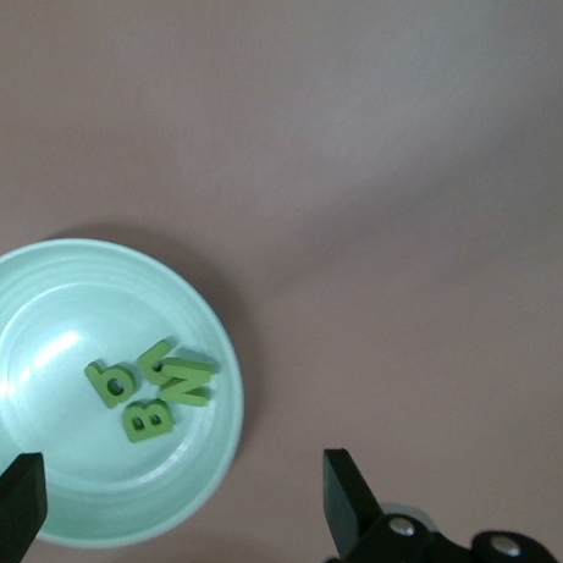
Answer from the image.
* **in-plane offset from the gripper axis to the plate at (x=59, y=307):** 90 mm left, 29 mm up
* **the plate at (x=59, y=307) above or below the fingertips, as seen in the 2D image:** above
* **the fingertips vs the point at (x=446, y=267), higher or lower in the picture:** lower
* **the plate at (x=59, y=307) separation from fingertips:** 174 mm
